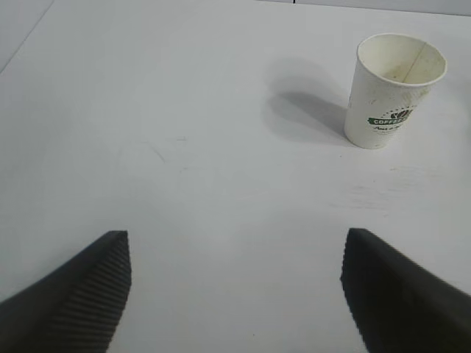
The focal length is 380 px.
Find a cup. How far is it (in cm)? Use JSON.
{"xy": [399, 66], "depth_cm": 42.9}
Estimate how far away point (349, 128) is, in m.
0.465
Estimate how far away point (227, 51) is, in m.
0.576
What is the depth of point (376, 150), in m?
0.468
